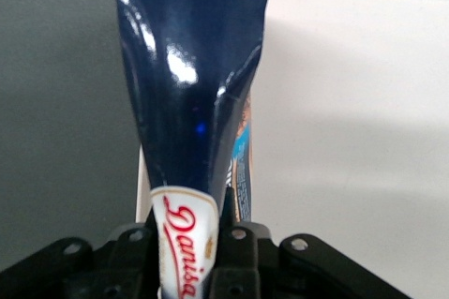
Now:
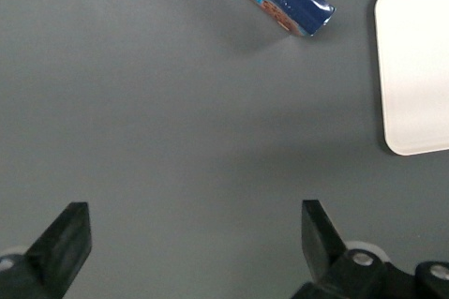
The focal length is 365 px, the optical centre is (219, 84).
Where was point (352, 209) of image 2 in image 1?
out of view
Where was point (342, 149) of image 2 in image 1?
out of view
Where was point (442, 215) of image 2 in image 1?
out of view
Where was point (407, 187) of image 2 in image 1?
out of view
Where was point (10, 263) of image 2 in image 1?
on the gripper
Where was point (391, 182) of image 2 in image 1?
out of view
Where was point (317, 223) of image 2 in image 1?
on the gripper
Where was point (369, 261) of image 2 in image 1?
on the gripper
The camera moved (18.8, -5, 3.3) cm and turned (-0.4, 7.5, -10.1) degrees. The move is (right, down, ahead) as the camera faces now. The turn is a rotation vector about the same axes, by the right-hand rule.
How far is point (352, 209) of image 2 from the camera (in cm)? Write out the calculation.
In image 1: out of view, so can't triangulate
Depth by eye ≈ 59.3 cm
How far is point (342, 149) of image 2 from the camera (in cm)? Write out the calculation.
In image 1: out of view, so can't triangulate
Depth by eye ≈ 57.8 cm
